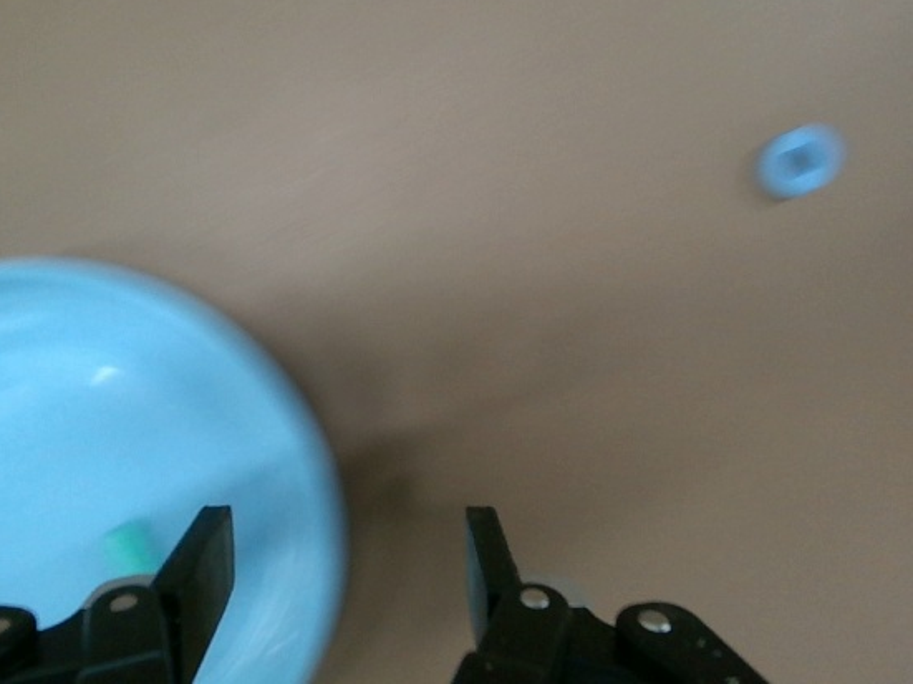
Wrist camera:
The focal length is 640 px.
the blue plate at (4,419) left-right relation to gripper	left
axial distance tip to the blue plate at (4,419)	63 mm
